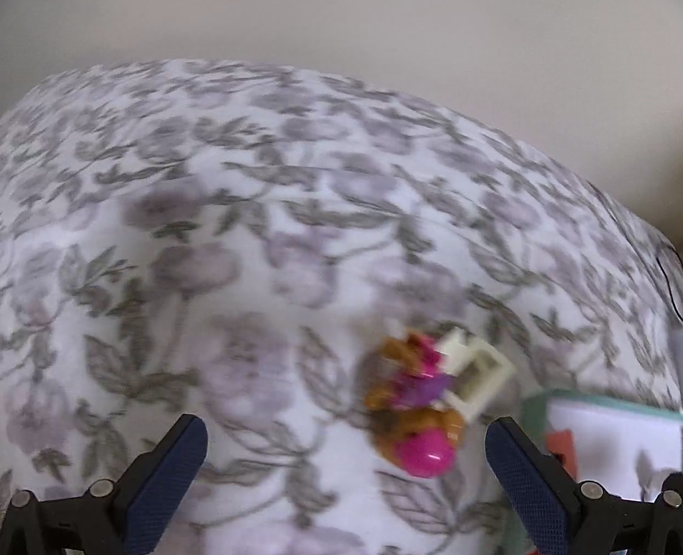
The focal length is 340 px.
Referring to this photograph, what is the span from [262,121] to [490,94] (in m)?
0.29

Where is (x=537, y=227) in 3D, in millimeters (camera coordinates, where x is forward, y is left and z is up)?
(292, -194, 55)

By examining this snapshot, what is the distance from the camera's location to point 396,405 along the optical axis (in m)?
0.17

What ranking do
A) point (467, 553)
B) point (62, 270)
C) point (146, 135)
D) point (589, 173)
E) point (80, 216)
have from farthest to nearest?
point (589, 173) > point (146, 135) > point (80, 216) > point (62, 270) > point (467, 553)

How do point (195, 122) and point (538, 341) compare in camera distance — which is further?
point (195, 122)

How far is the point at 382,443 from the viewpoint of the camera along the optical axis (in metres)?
0.17

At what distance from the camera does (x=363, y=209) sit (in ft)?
0.85

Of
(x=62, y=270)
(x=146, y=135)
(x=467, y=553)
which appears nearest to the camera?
(x=467, y=553)

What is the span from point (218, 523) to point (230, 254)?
0.575ft

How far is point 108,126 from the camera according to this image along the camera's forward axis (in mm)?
297

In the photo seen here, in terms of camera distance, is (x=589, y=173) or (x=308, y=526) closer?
(x=308, y=526)

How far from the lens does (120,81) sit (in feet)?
1.17

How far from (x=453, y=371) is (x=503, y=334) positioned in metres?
0.07

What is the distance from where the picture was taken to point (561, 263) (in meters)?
0.27

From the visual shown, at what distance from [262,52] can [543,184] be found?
0.40m

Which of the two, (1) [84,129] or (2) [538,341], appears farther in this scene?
(1) [84,129]

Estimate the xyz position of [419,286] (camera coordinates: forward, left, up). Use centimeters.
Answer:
(23.5, -5.5, -0.6)

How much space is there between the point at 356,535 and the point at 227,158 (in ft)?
1.00

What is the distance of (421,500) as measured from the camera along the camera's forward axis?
0.16 meters

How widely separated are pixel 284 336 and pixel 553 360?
0.676 ft

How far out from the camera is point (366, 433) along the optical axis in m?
0.18

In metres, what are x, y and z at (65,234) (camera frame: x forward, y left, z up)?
(0.216, 0.237, 0.046)

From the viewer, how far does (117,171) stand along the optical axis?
25.9 centimetres
